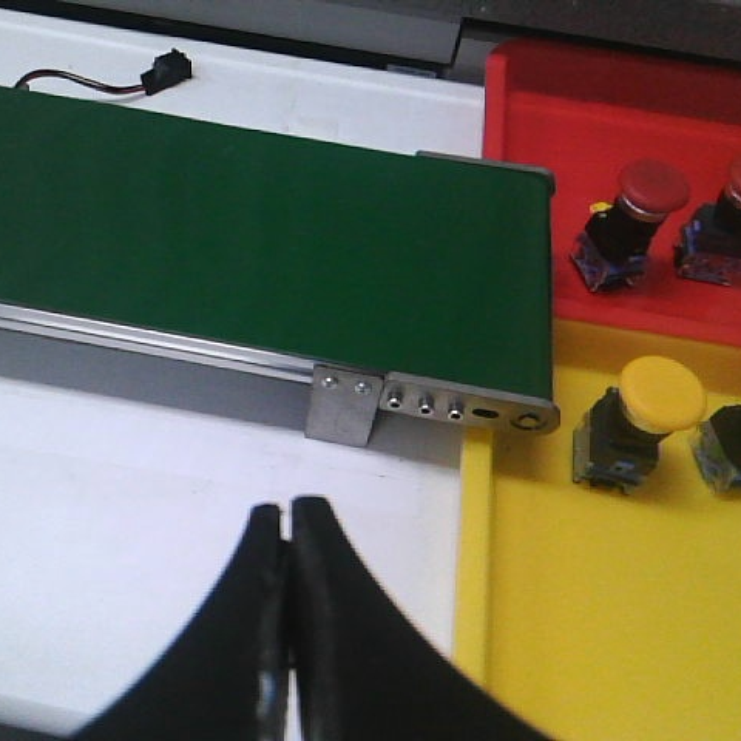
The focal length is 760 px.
### Shift needed to aim at the yellow tray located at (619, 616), excluding any forward motion?
Approximately 15.2 centimetres to the right and 17.0 centimetres down.

### From the jaws, how far left or right is the yellow button located at (661, 389)?
My estimate is 16.4 centimetres to the right.

### Operator check: the red button located at (653, 186) left or right of TCP?
Right, as far as I can tell.

### From the tips of the fingers, how far forward along the approach axis is the yellow tray?
It's 19.5 centimetres.

### How far into the scene is the red button located at (653, 186), counting from the camera?
Close to 41.5 centimetres.

